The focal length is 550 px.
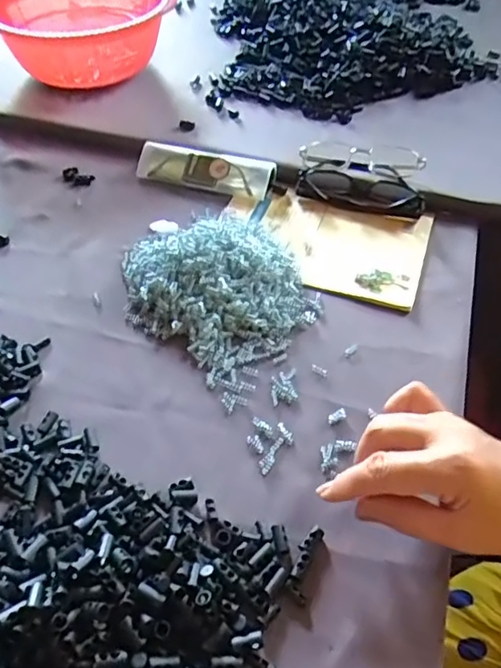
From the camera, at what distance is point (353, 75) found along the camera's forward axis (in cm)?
72.0

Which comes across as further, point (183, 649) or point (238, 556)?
point (238, 556)

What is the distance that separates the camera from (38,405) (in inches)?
17.01

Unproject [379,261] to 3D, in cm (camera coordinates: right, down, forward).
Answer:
(12.4, -7.0, 53.9)

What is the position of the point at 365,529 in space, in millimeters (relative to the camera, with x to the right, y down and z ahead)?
(75, 128, 366)

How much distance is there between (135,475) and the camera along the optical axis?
1.285 feet

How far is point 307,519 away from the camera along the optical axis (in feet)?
1.219

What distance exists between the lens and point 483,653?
394 mm

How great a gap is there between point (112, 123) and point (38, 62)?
0.419 ft

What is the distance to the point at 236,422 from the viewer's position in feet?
1.399

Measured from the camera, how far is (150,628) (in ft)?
1.036

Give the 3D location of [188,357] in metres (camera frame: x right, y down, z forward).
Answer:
(-0.053, 0.020, 0.465)

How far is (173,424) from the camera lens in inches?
16.82

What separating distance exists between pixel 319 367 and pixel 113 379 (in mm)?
170

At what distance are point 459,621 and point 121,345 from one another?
1.112 ft

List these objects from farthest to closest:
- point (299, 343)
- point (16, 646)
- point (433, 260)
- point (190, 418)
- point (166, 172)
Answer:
point (166, 172) → point (433, 260) → point (299, 343) → point (190, 418) → point (16, 646)

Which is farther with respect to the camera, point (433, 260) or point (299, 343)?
point (433, 260)

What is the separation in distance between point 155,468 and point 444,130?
558 mm

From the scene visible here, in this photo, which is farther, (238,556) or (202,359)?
(202,359)

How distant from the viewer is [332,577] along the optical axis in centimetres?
35.0

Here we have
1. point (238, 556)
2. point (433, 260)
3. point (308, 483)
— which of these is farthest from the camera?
point (433, 260)

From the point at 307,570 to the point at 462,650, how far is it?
144 mm

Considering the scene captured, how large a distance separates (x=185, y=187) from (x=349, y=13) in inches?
17.09
